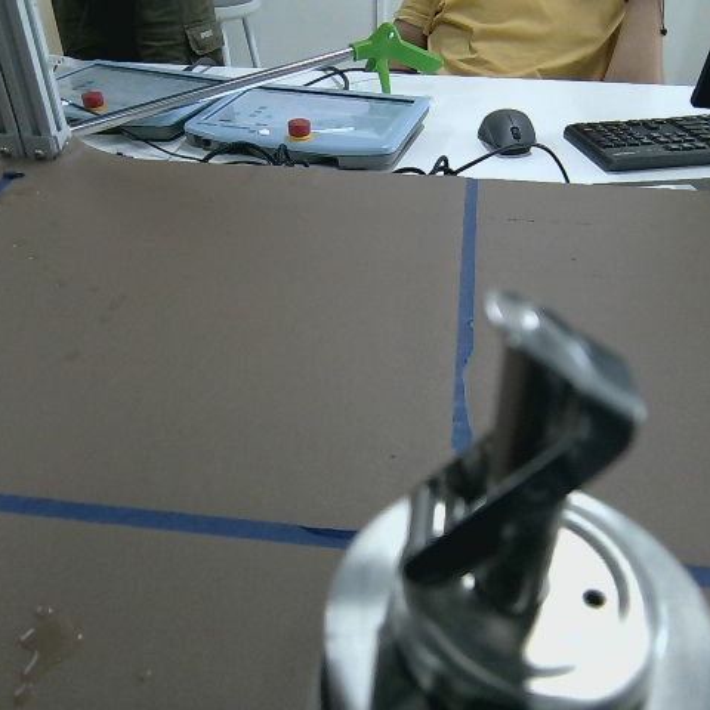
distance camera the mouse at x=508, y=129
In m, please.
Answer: 0.934
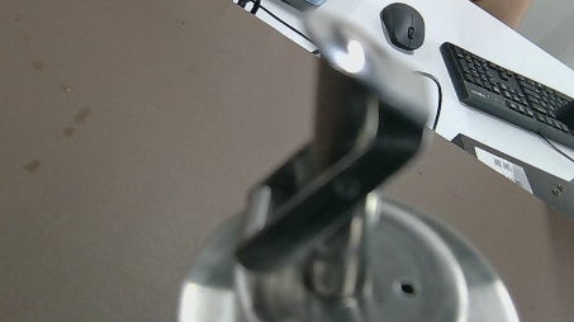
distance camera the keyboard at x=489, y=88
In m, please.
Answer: 0.960
